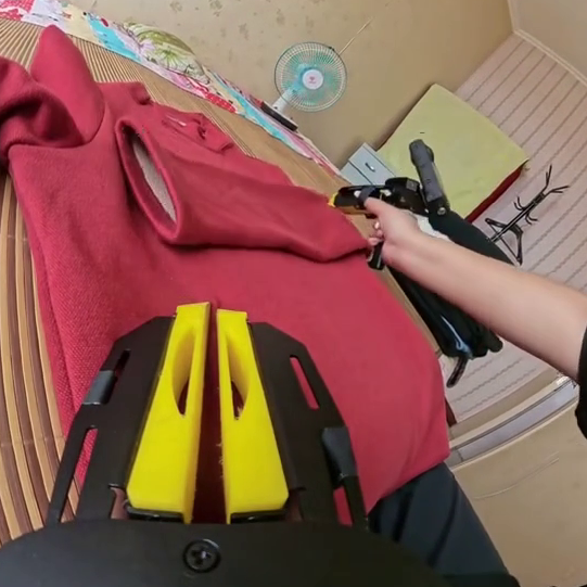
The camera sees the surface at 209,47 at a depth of 1333 millimetres.
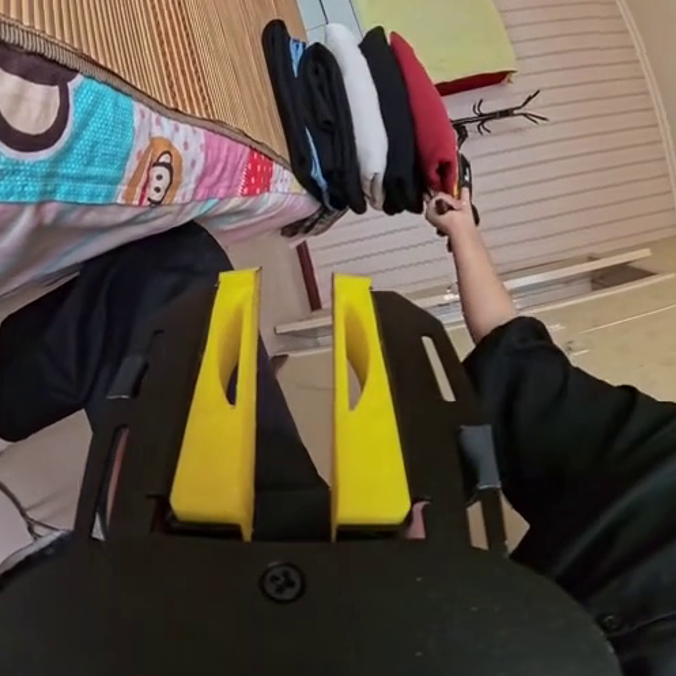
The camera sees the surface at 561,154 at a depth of 2457 millimetres.
